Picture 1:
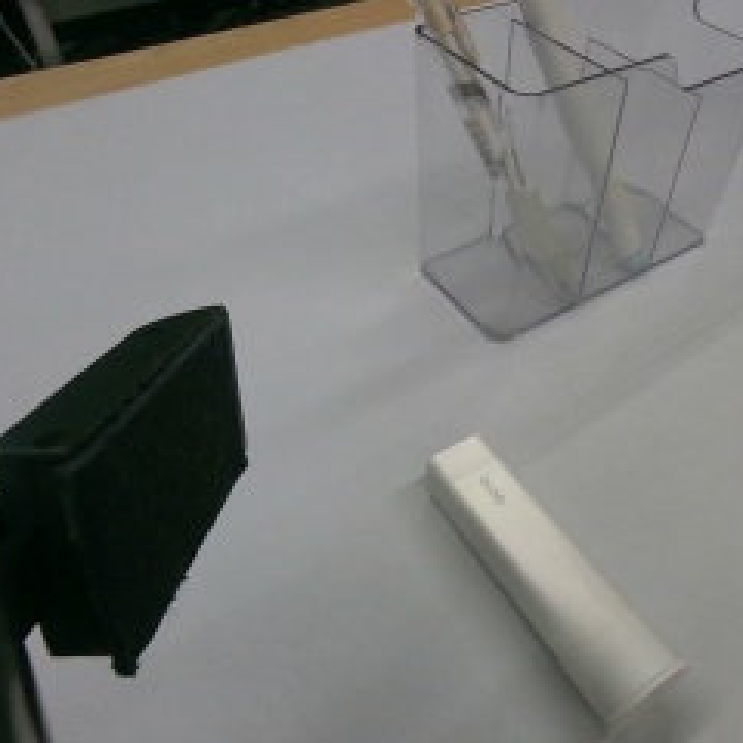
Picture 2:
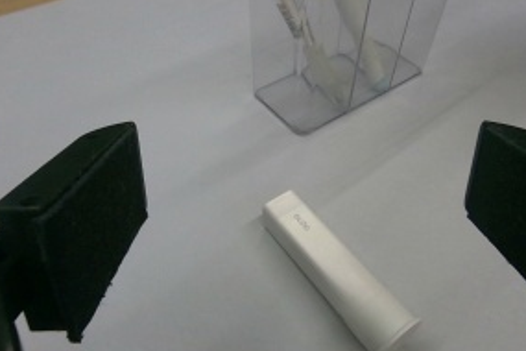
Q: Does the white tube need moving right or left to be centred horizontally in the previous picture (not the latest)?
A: Left.
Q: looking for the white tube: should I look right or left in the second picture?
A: Right.
